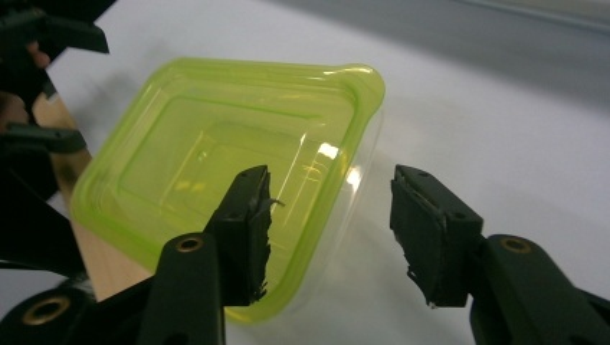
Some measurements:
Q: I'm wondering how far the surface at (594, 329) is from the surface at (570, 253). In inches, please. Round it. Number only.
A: 4
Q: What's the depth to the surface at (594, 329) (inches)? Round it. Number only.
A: 2
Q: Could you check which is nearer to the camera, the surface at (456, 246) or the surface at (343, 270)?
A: surface at (456, 246)
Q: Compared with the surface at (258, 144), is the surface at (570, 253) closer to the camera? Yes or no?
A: Yes.
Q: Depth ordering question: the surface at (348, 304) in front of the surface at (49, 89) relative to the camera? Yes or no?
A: Yes.
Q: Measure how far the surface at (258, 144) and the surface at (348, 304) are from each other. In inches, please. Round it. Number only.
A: 4
